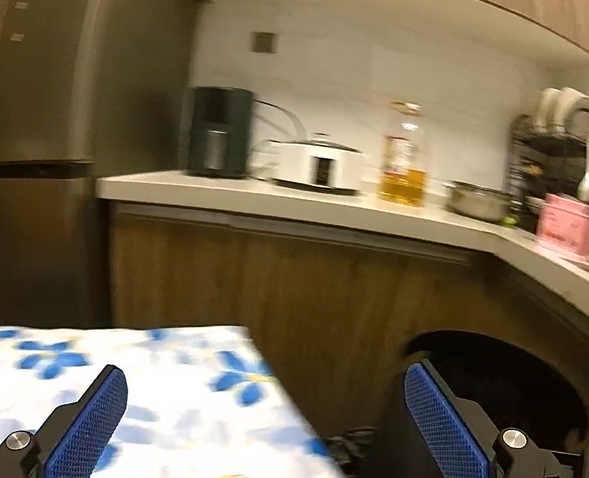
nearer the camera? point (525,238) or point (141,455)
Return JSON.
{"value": "point (141,455)"}
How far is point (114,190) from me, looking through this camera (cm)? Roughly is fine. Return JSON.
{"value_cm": 79}
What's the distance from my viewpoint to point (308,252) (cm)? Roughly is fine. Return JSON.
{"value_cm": 81}
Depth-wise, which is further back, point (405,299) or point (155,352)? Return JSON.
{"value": "point (405,299)"}
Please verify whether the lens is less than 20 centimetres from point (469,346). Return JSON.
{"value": false}
